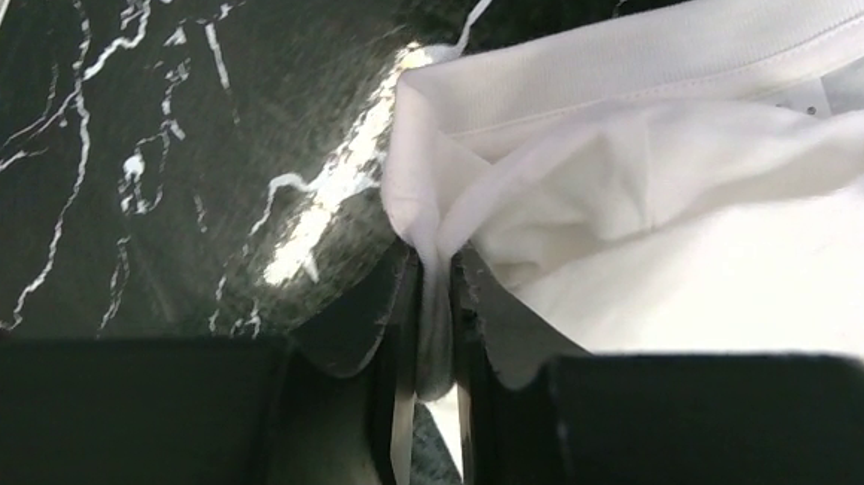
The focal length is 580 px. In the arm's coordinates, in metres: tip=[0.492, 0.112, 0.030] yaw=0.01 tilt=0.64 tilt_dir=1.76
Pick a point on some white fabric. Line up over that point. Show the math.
White fabric: at (662, 210)
Spot straight below the gripper: (437, 254)
Offset right in the image ≈ 0.053 m
Offset up in the image ≈ 0.015 m
Image right, in the arm's axes = (cos(yaw), sin(yaw)) = (cos(0.01), sin(0.01)) = (1.000, 0.010)
Image up, in the arm's axes = (-sin(yaw), cos(yaw)) = (-0.010, 1.000)
Move = offset right × image right + offset up × image up = 0.053 × (1.000, 0.010) + 0.015 × (-0.010, 1.000) = (0.053, 0.016) m
Goal = tip + move = (0.492, 0.112) + (0.053, 0.016) = (0.545, 0.128) m
Distance to move = √(0.053² + 0.016²) = 0.055 m
Lined up already (within 0.02 m)? 0.055 ≥ 0.02, so no
